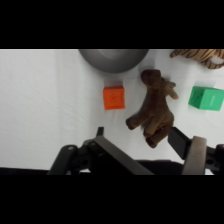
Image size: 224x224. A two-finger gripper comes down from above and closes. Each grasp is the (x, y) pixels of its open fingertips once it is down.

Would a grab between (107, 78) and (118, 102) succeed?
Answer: No

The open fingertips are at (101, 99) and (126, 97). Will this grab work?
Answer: Yes

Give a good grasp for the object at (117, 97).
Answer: [[100, 98], [127, 96]]

